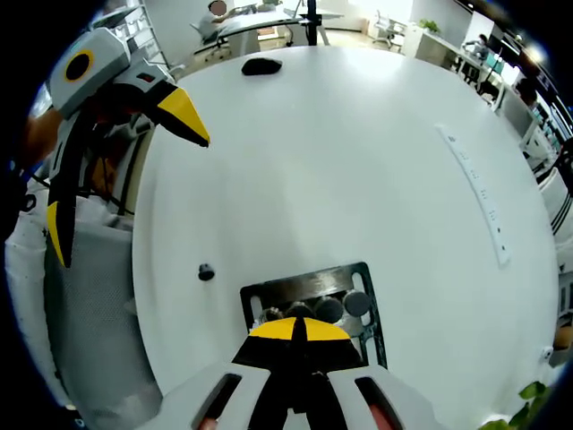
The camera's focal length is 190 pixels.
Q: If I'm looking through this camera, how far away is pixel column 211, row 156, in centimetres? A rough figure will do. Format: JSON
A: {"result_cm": 25}
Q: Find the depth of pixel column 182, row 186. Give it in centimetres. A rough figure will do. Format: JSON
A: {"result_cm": 24}
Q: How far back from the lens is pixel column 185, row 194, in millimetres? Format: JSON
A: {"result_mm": 230}
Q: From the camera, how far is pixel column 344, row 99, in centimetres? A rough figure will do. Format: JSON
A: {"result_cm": 28}
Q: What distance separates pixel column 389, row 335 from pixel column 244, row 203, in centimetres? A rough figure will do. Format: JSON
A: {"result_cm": 23}
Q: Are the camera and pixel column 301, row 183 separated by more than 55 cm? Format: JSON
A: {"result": false}
